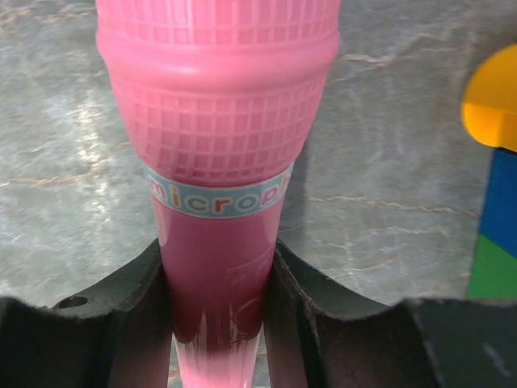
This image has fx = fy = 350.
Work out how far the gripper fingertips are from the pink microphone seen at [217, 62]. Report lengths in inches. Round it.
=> 4 in.
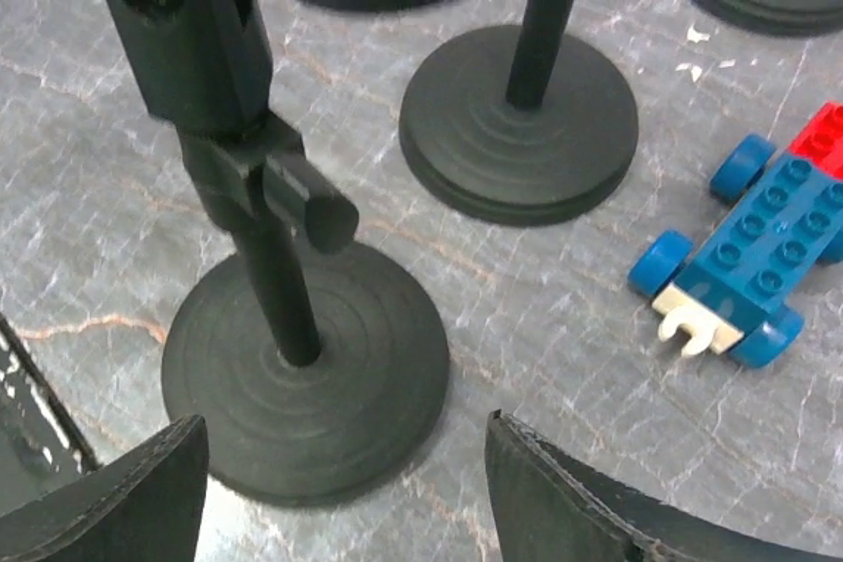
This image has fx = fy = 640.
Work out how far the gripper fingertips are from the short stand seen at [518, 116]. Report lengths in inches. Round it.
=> 8 in.
